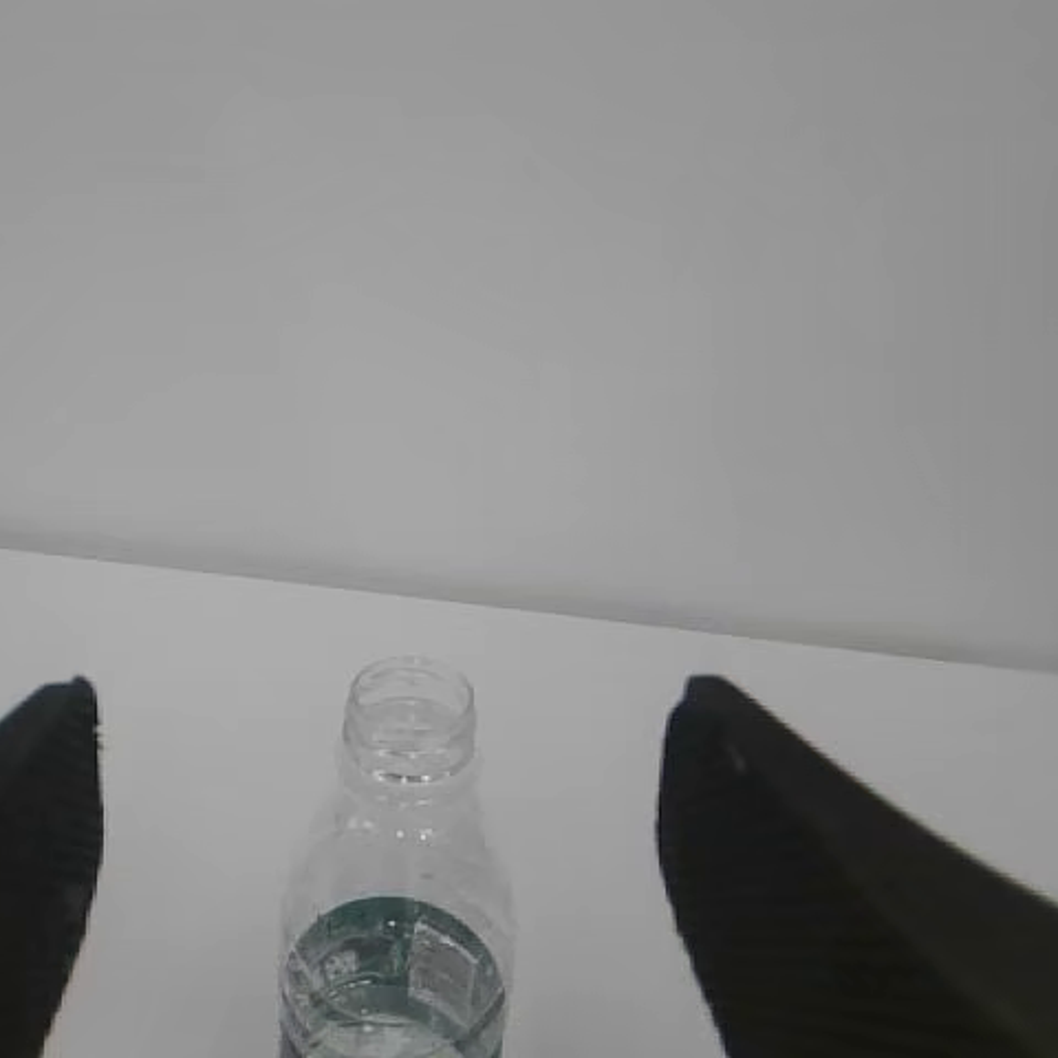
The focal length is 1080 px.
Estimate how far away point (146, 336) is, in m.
0.542
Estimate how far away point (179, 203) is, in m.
0.505
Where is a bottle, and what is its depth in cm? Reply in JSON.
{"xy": [400, 904], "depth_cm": 25.1}
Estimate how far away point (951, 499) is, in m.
0.531
